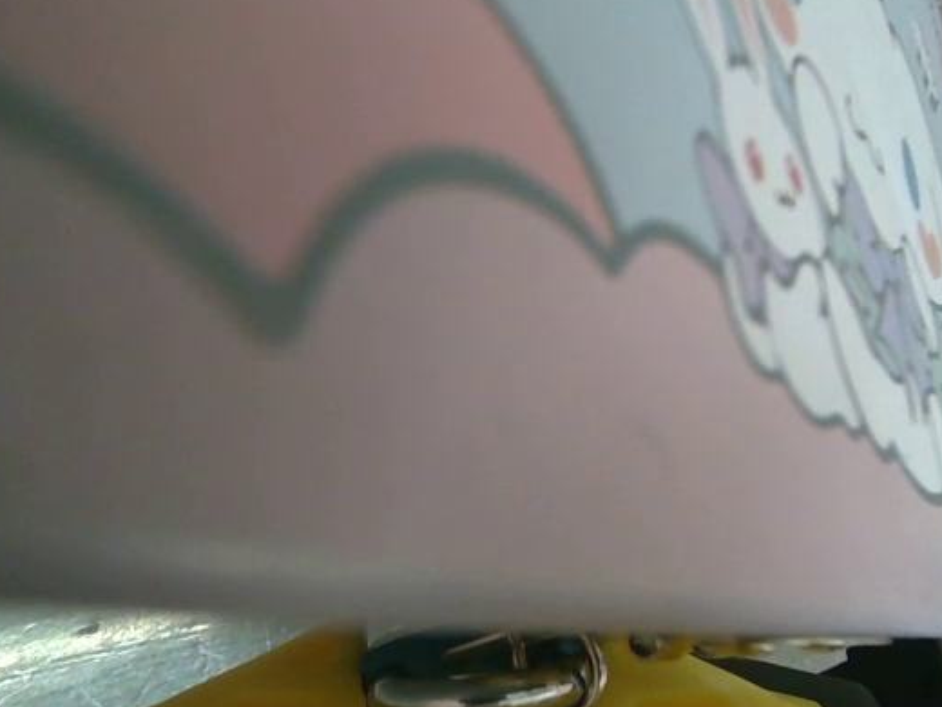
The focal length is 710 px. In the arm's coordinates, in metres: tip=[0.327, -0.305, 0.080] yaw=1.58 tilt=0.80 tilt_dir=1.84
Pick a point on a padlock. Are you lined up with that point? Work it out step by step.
Padlock: pixel (479, 689)
Spot straight below the gripper: (233, 513)
Offset right in the image ≈ -0.018 m (measured in the arm's xy plane; from this camera angle, the point appears right of the landing spot)
Offset up in the image ≈ 0.016 m (measured in the arm's xy plane; from this camera angle, the point appears below the landing spot)
Image right, in the arm's axes = (cos(yaw), sin(yaw)) = (cos(1.58), sin(1.58)) = (-0.009, 1.000)
Image up, in the arm's axes = (-sin(yaw), cos(yaw)) = (-1.000, -0.009)
Move = offset right × image right + offset up × image up = -0.018 × (-0.009, 1.000) + 0.016 × (-1.000, -0.009) = (-0.016, -0.018) m
New position = tip + move = (0.327, -0.305) + (-0.016, -0.018) = (0.311, -0.323) m
Length of the move = √((-0.016)² + (-0.018)²) = 0.024 m
Lined up (within 0.02 m)? 0.024 ≥ 0.02, so no
